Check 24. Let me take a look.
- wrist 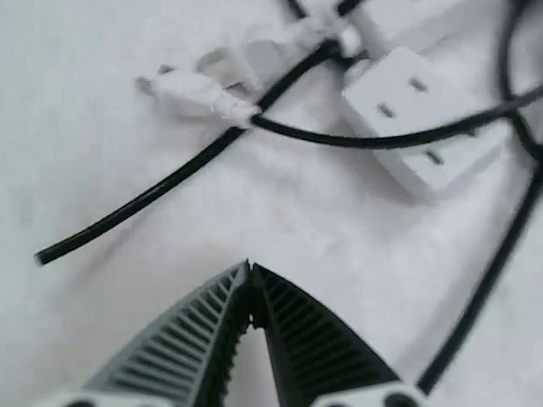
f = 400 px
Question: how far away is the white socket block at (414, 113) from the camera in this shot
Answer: 12.4 centimeters

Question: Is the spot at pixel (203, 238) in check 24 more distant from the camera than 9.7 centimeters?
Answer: yes

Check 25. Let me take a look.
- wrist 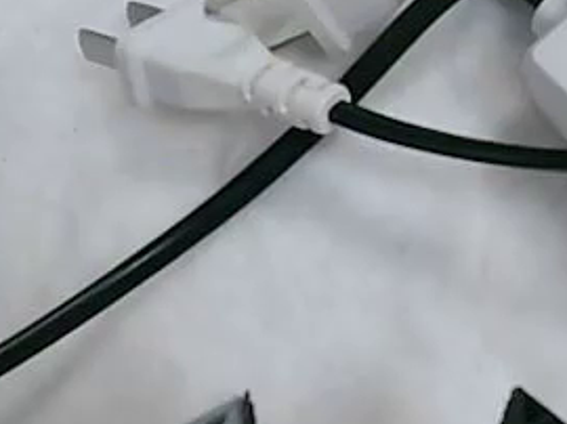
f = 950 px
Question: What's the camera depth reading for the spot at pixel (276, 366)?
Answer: 14.9 centimeters

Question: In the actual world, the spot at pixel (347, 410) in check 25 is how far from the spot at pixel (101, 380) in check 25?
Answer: 4.2 centimeters

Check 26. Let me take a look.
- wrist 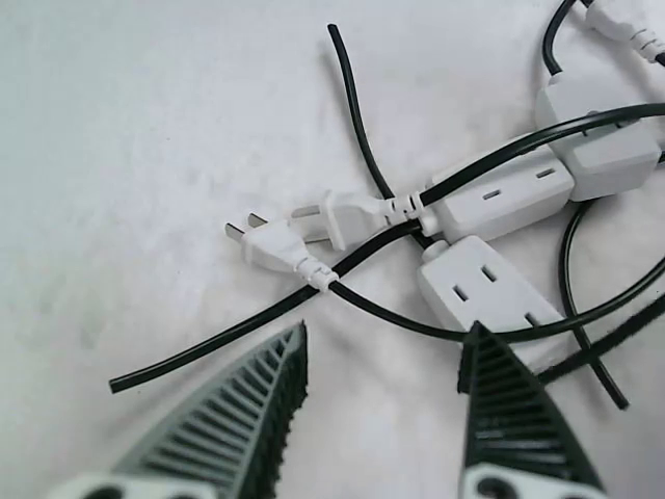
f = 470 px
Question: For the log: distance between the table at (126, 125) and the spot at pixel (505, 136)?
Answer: 16.1 centimeters

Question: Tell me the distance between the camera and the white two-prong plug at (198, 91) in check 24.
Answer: 13.7 centimeters

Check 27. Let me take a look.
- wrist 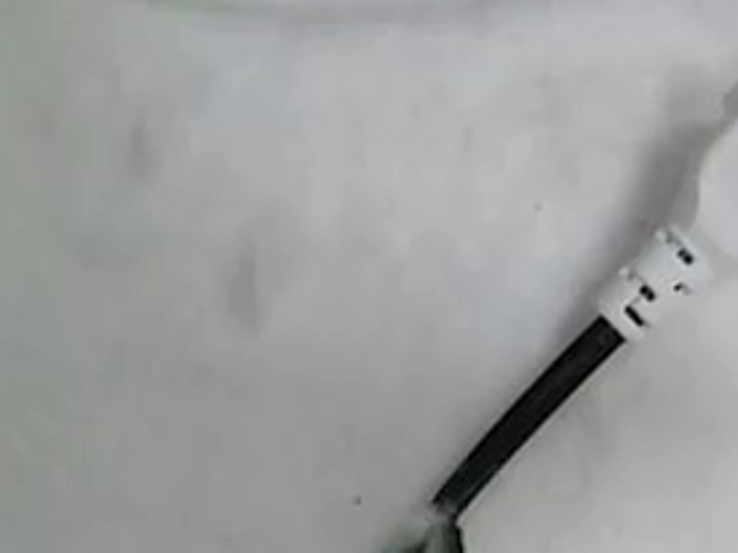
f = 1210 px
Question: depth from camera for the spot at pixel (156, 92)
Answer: 17.3 centimeters

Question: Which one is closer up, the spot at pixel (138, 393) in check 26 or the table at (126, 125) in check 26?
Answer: the spot at pixel (138, 393) in check 26

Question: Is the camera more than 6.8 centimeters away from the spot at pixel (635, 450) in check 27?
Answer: yes

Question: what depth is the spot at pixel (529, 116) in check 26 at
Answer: 18.1 centimeters

